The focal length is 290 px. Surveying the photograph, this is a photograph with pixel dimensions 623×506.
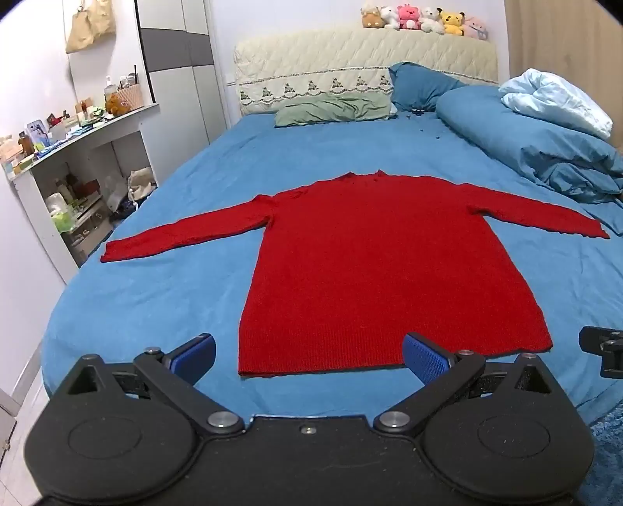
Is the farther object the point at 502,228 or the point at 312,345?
the point at 502,228

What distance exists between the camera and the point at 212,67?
4.921ft

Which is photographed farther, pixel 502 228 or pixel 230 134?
pixel 230 134

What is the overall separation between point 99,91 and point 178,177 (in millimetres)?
744

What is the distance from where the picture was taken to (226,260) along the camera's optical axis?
507 millimetres

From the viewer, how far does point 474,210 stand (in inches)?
21.07

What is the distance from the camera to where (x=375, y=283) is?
407mm

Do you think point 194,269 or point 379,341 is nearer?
point 379,341

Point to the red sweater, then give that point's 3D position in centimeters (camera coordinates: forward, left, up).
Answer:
(373,272), at (42.5, -9.4, -0.9)

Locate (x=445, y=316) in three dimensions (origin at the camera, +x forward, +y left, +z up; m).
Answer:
(0.344, -0.176, -0.065)

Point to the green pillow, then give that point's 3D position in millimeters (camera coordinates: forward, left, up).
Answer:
(335, 108), at (1333, -127, 823)

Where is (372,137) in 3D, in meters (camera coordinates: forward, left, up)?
(1.069, -0.252, 0.528)

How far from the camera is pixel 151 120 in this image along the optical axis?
0.987 meters

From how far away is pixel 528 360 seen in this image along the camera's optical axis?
3.05 inches

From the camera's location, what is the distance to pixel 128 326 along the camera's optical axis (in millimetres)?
392

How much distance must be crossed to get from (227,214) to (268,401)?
470 mm

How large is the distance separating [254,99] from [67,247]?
143.5 cm

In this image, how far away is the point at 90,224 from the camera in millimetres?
996

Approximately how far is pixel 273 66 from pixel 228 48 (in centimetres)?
38.7
